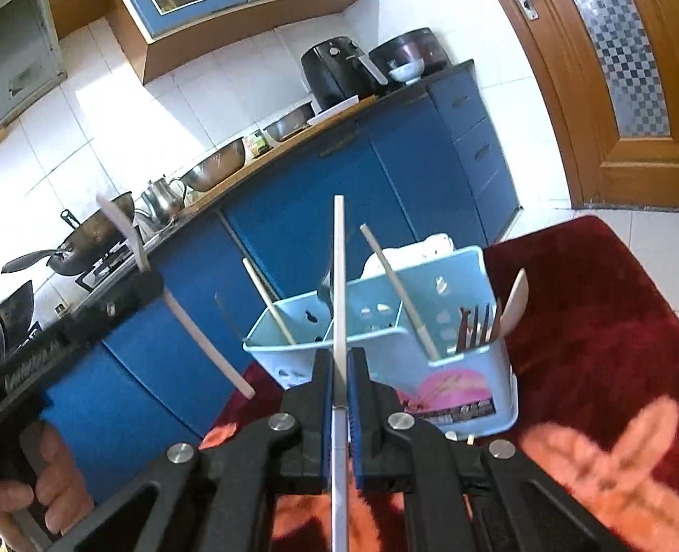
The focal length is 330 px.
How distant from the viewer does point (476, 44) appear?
3.525 feet

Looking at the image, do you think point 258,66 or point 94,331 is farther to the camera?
point 258,66

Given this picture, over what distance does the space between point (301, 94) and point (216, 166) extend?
0.746 m

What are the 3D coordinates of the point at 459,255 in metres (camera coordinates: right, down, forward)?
(0.081, -0.014, 0.212)

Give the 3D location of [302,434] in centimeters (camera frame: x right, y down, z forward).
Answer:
(-0.9, 4.0, 7.6)

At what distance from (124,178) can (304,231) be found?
2.358 feet

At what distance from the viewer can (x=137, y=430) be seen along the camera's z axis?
1.949 feet

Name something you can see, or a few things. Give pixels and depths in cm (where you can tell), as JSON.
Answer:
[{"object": "pale spoon", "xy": [515, 302], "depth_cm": 14.4}, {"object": "caddy", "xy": [464, 353], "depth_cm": 18.6}, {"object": "white chopstick", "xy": [338, 278]}]

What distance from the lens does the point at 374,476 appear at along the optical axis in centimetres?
6.6

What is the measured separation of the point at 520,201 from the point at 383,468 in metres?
1.744

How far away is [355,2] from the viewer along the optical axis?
1.265m

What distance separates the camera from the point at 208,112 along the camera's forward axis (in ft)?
3.537

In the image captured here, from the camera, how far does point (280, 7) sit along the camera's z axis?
37.27 inches

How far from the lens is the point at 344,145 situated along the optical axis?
84.3 centimetres

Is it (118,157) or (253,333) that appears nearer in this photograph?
(253,333)

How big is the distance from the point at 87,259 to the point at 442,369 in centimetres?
85.7

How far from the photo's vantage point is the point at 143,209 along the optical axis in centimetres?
97.9

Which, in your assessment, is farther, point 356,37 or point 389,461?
point 356,37
